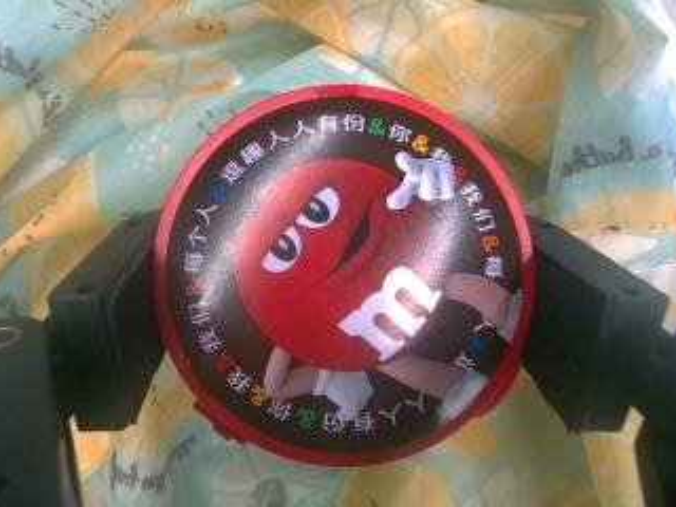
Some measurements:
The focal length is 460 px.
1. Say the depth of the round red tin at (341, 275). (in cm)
8.3 cm
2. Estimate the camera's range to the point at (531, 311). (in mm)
87 mm
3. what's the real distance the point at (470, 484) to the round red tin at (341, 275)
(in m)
0.084 m
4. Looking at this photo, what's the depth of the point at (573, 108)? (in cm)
10.5 cm
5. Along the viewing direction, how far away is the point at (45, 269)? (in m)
0.139 m
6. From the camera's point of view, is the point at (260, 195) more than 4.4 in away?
No
